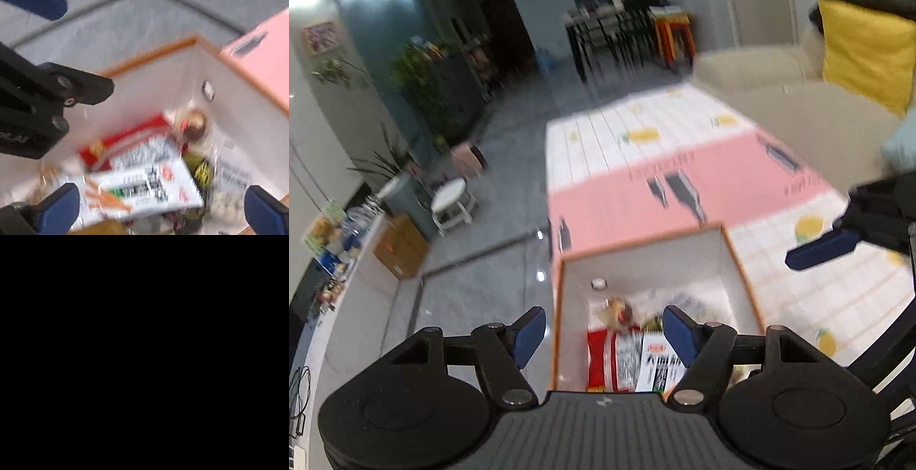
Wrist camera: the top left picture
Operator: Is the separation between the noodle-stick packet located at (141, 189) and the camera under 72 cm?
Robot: yes
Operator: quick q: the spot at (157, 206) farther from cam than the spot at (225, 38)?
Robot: no
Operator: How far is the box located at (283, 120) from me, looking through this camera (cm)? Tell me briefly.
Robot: Estimated at 30.9 cm.
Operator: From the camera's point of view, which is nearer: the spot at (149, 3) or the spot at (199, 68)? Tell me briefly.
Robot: Looks like the spot at (199, 68).
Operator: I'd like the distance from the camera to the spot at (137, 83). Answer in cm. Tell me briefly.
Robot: Approximately 36.8 cm.
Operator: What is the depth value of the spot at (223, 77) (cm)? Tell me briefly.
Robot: 36.9 cm.
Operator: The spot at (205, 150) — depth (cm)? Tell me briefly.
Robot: Maybe 39.4 cm.
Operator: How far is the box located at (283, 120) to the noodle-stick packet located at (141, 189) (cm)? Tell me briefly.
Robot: 15.8 cm
